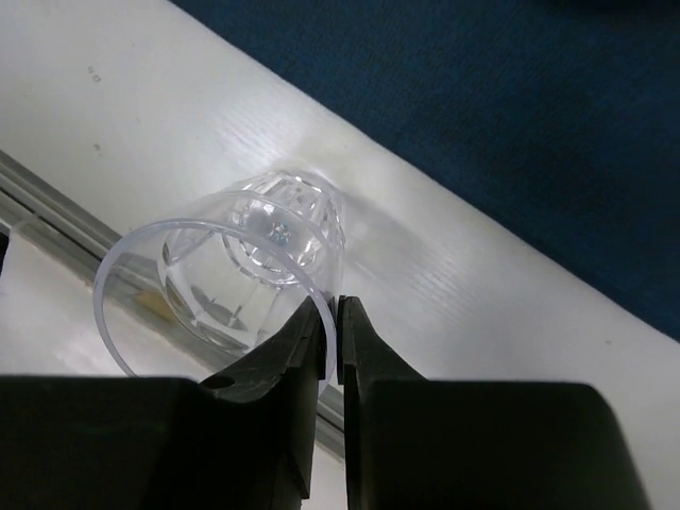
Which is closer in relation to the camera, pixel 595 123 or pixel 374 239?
pixel 595 123

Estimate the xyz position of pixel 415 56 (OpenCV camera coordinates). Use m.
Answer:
(0.029, -0.086, 0.184)

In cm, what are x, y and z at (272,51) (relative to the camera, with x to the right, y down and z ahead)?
(-3.6, -9.5, 19.6)

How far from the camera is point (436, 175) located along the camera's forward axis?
0.203 metres

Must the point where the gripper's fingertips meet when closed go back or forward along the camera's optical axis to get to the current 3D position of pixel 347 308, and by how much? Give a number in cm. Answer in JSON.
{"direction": "back", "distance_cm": 2.1}

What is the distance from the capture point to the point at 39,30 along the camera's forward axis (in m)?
0.222

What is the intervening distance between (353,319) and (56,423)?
0.088m

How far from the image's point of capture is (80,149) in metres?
0.247

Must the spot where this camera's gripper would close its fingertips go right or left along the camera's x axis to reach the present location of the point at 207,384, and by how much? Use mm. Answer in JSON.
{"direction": "left", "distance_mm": 19}

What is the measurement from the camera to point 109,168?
0.248 meters

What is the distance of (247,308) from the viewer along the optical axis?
19.6 centimetres

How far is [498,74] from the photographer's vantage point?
0.179 metres

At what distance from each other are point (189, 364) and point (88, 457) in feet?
0.922

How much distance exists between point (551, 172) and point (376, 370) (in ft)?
0.495

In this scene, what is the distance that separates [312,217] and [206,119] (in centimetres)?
7.9

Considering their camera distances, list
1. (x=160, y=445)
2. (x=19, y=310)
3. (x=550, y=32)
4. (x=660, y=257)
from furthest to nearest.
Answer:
(x=19, y=310), (x=660, y=257), (x=550, y=32), (x=160, y=445)

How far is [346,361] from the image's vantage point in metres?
0.088

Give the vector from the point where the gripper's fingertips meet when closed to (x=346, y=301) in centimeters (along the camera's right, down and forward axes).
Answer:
(0.5, -0.3, -1.2)

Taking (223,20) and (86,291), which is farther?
(86,291)

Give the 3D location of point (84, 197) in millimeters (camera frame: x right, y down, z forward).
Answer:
(-168, -35, 262)

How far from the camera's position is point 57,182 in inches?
10.29

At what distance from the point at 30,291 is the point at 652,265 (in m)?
0.389

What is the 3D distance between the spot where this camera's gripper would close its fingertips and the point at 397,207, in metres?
0.085

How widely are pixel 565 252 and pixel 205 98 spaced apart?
19.8cm

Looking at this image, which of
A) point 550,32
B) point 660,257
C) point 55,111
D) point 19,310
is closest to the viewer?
point 550,32

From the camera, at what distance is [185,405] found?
3.3 centimetres
